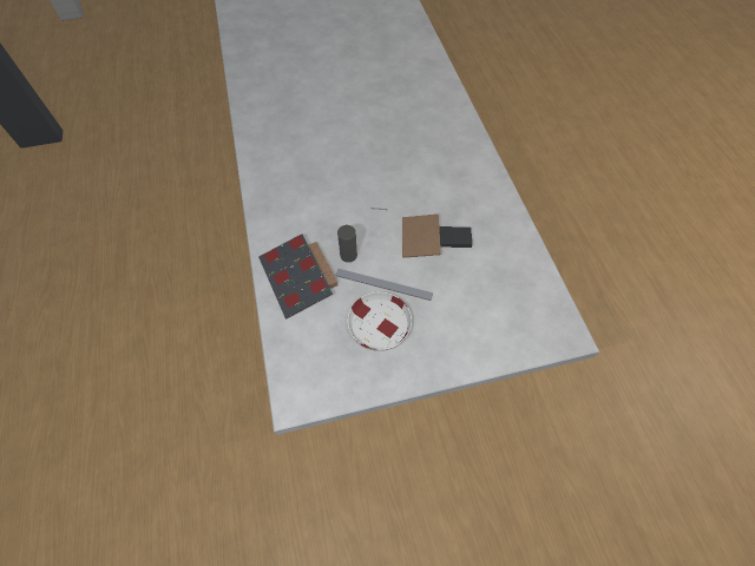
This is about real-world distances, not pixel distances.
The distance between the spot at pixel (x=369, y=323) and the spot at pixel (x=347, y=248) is 16.1 centimetres.
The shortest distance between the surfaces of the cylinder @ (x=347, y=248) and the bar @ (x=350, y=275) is 2.1 centimetres.
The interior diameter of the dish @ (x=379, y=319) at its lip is 12.2 centimetres.
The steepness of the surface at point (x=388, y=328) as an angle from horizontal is 0°.
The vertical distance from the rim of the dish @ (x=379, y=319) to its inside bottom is 1.7 centimetres.
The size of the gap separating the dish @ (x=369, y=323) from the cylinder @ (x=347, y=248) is 9.6 centimetres.
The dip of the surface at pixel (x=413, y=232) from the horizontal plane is 10°.
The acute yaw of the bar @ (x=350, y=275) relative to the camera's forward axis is 73°.
